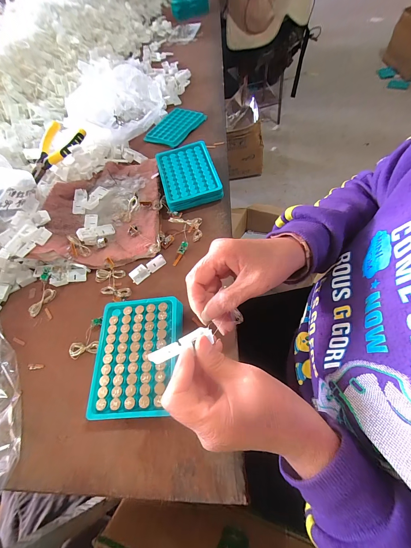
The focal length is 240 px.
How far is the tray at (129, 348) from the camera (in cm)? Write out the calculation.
Edge pixels: (147, 298), (126, 418)
Actual size ≈ 14.8 cm
Size in pixels = √((147 - 126)² + (418 - 298)²) = 122 px
Depth = focal length · actual size / size in pixels = 240 · 14.8 / 122 = 29.1 cm
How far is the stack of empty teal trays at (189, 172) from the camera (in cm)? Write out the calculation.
Edge pixels: (182, 146), (198, 206)
Actual size ≈ 11.3 cm
Size in pixels = √((198 - 182)² + (206 - 146)²) = 62 px
Depth = focal length · actual size / size in pixels = 240 · 11.3 / 62 = 43.7 cm
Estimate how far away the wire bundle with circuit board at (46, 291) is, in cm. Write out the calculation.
Edge pixels: (51, 266), (35, 317)
Actual size ≈ 8.1 cm
Size in pixels = √((51 - 35)² + (317 - 266)²) = 53 px
Depth = focal length · actual size / size in pixels = 240 · 8.1 / 53 = 36.7 cm
